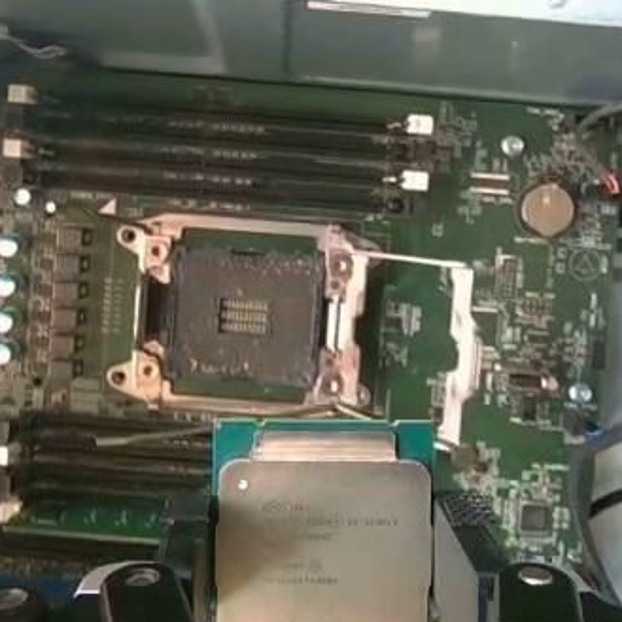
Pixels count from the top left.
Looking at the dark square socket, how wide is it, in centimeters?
6.1
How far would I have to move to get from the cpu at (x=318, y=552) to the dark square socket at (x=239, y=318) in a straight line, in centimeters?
15.3
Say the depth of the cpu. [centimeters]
14.5
